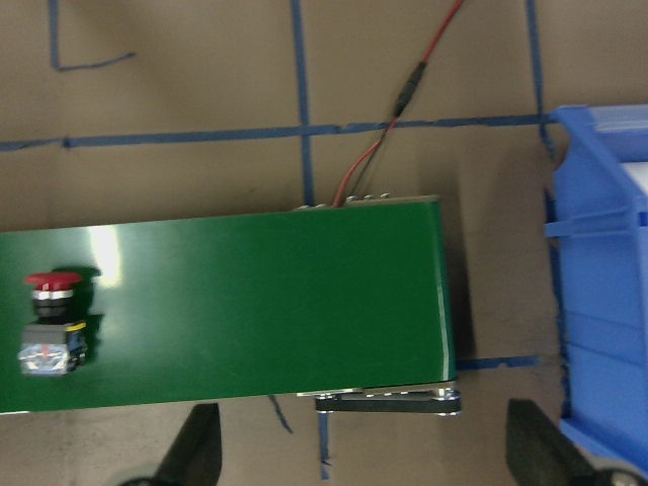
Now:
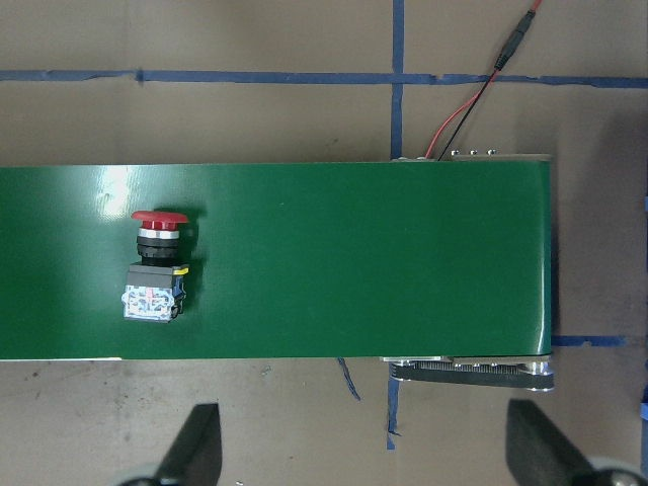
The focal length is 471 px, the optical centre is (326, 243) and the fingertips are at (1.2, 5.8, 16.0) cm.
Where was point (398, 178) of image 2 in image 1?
[295, 227]
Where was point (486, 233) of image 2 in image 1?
[384, 271]
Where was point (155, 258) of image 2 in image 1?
[49, 317]
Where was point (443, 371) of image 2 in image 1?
[364, 400]
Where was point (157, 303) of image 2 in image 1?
[53, 358]
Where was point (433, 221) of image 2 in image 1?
[332, 263]
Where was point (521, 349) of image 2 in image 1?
[426, 377]
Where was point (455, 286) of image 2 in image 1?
[357, 322]
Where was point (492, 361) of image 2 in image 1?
[402, 390]
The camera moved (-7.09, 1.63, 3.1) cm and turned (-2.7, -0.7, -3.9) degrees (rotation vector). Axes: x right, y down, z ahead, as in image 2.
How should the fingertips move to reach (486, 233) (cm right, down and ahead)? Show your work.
In image 1: (384, 271)
Lens distortion: small
Without the rotation = (384, 271) rotated by (2.7, 0.7, 3.9) degrees = (388, 253)
Shift in x = 388 - 486 = -98 px
Pixels from centre = 388 - 326 = 62 px
Depth = (focal length · move right - pixels from centre · move ahead) / shift = (471 · (-7.09) - 62 · 3.1) / (-98) = (-3339.39 - 192.2) / (-98) = -3531.59 / (-98) = 36.0 cm
Right of the camera = (x - centre x) · depth / focal length = (486 - 326) · 36.0 / 471 = 12.2 cm
Down from the camera = (y - centre y) · depth / focal length = (233 - 243) · 36.0 / 471 = -0.8 cm
Offset = (right, down, depth) - fingertips = (12.2, -0.8, 36.0) - (1.2, 5.8, 16.0) = (11.0, -6.6, 20.0) cm
Would closing now pinch that exact spot? no
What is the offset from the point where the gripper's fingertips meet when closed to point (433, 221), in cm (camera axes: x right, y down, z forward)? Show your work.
In image 1: (332, 263)
Lens distortion: small
Without the rotation = (332, 263) rotated by (2.7, 0.7, 3.9) degrees = (337, 241)
Shift in x = 337 - 433 = -96 px
Pixels from centre = 337 - 326 = 11 px
Depth = (focal length · move right - pixels from centre · move ahead) / shift = (471 · (-7.09) - 11 · 3.1) / (-96) = (-3339.39 - 34.1) / (-96) = -3373.49 / (-96) = 35.1 cm
Right of the camera = (x - centre x) · depth / focal length = (433 - 326) · 35.1 / 471 = 8.0 cm
Down from the camera = (y - centre y) · depth / focal length = (221 - 243) · 35.1 / 471 = -1.6 cm
Offset = (right, down, depth) - fingertips = (8.0, -1.6, 35.1) - (1.2, 5.8, 16.0) = (6.8, -7.4, 19.1) cm
Would closing now pinch that exact spot? no
